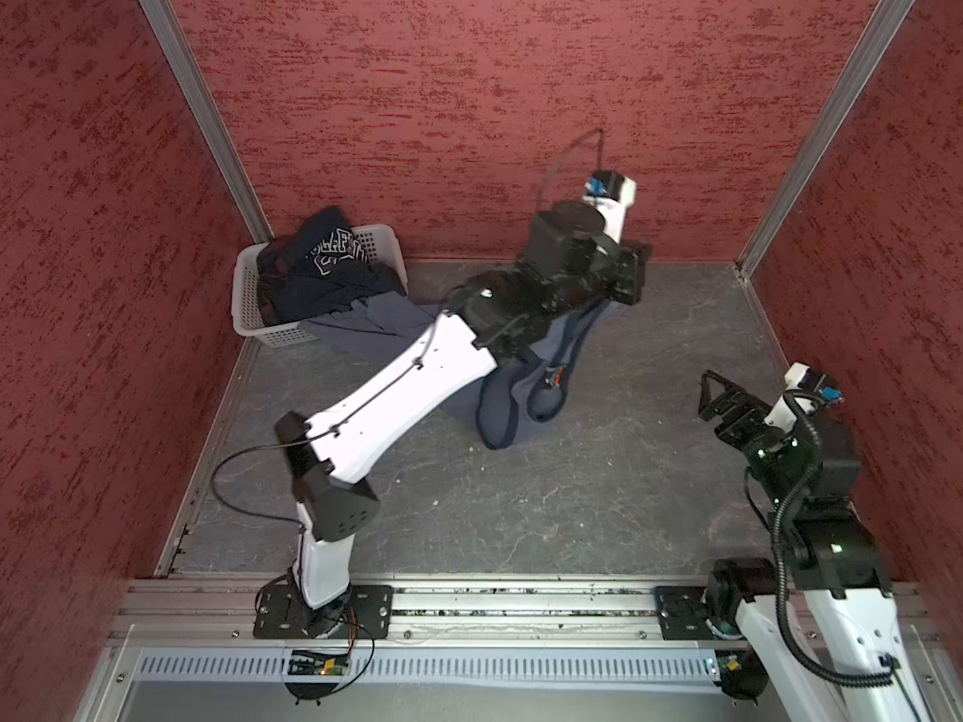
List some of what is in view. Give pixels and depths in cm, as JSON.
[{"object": "perforated cable duct strip", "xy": [153, 667], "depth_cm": 70.8}]
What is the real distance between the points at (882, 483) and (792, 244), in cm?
51.4
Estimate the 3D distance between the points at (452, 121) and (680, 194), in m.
0.533
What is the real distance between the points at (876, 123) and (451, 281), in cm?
88.4
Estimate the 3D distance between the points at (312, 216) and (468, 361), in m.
0.827
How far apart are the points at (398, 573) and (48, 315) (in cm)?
61.1
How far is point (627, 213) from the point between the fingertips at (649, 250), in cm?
10.3
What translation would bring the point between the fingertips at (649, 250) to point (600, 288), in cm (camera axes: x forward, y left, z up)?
-9.4, 8.5, -5.3
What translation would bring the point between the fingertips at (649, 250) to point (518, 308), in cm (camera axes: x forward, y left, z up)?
-17.2, 18.0, -7.6
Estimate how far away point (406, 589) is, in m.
0.787
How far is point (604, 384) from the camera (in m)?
1.027
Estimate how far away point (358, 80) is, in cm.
91.1
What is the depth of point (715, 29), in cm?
84.7
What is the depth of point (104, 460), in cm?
71.6
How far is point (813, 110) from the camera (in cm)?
97.3
